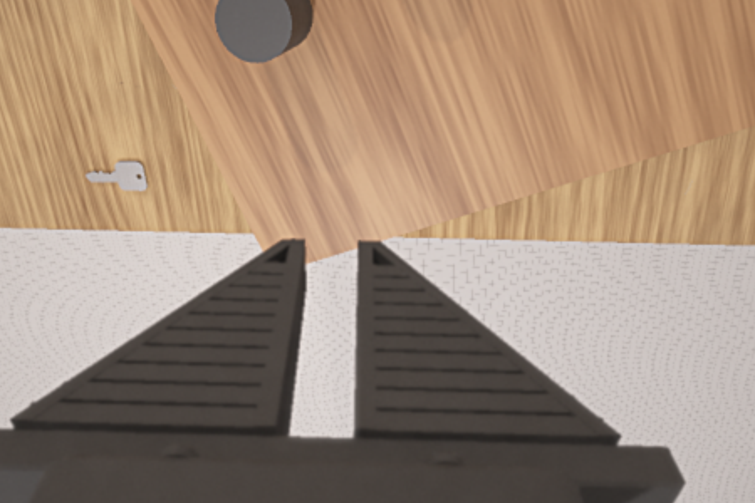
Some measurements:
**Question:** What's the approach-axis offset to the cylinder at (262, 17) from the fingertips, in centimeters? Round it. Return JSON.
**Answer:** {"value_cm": 21}

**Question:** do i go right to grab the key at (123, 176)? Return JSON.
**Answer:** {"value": false}

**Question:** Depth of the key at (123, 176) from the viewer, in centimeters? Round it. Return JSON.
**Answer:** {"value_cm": 41}

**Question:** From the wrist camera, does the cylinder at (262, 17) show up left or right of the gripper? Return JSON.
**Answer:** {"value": "left"}

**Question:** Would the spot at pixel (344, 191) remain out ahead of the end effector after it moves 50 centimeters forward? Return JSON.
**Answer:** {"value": false}

